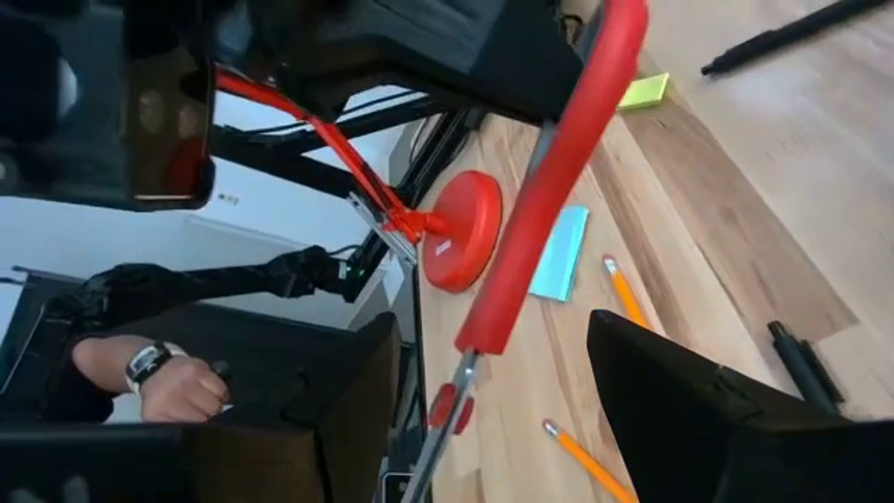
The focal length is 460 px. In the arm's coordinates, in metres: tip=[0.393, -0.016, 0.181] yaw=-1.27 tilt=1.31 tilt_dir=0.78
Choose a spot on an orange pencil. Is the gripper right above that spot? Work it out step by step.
Orange pencil: pixel (601, 474)
Going straight down, the gripper lands at: (881, 442)
Error right in the image ≈ -0.146 m
Error up in the image ≈ 0.014 m (measured in the arm's xy plane; from this camera angle, the point appears below the landing spot)
Image right, in the arm's axes = (cos(yaw), sin(yaw)) = (cos(-1.27), sin(-1.27)) = (0.296, -0.955)
Image up, in the arm's axes = (-sin(yaw), cos(yaw)) = (0.955, 0.296)
Move = error right * image right + error up * image up = -0.146 * (0.296, -0.955) + 0.014 * (0.955, 0.296) = (-0.030, 0.144) m
New position = tip + move = (0.393, -0.016) + (-0.030, 0.144) = (0.363, 0.128) m
Distance to move = sqrt((-0.030)^2 + 0.144^2) = 0.147 m
Lined up (within 0.02 m)? 0.147 >= 0.02, so no
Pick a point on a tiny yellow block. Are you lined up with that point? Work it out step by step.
Tiny yellow block: pixel (644, 95)
Going straight down, the gripper lands at: (881, 442)
Error right in the image ≈ -0.018 m
Error up in the image ≈ 0.252 m
Image right, in the arm's axes = (cos(yaw), sin(yaw)) = (cos(-1.27), sin(-1.27)) = (0.296, -0.955)
Image up, in the arm's axes = (-sin(yaw), cos(yaw)) = (0.955, 0.296)
Move = error right * image right + error up * image up = -0.018 * (0.296, -0.955) + 0.252 * (0.955, 0.296) = (0.235, 0.092) m
New position = tip + move = (0.393, -0.016) + (0.235, 0.092) = (0.628, 0.076) m
Distance to move = sqrt(0.235^2 + 0.092^2) = 0.252 m
Lined up (within 0.02 m)? 0.252 >= 0.02, so no
